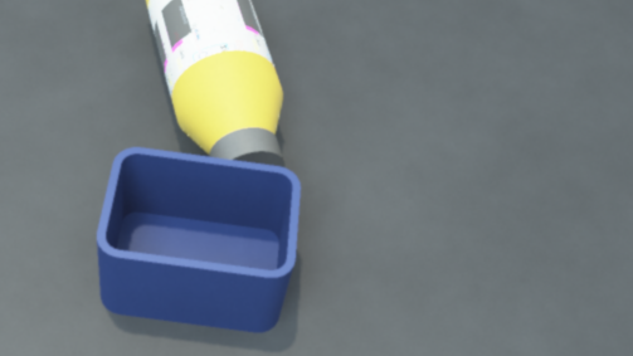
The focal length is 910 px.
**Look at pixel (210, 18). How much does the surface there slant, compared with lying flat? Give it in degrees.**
8°

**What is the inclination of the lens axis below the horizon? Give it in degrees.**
52°

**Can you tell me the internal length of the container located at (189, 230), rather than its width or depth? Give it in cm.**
6.8 cm

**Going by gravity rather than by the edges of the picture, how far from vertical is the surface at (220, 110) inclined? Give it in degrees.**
52°

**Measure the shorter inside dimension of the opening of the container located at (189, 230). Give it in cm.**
4.5 cm

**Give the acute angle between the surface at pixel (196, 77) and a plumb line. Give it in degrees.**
50°

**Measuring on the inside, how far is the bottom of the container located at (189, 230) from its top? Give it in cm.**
4.1 cm

